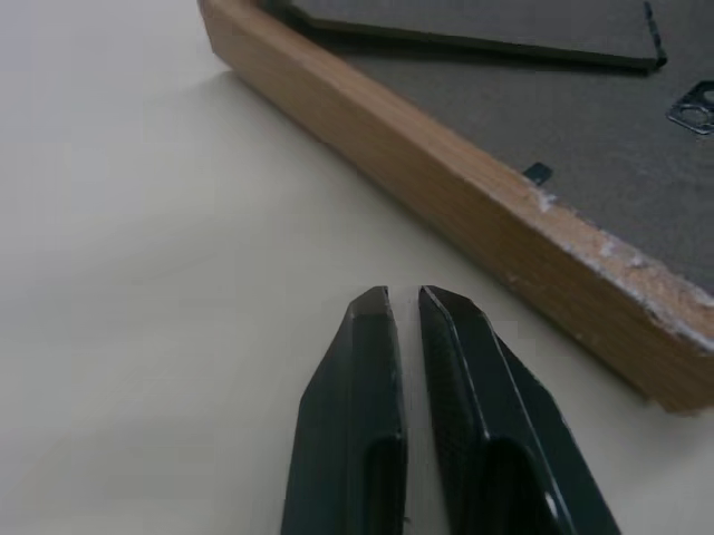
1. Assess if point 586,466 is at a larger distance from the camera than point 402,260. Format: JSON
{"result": false}
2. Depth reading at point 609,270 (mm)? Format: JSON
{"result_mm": 78}
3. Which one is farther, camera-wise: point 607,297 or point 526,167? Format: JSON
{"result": "point 526,167"}
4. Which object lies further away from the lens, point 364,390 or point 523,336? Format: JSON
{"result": "point 523,336"}
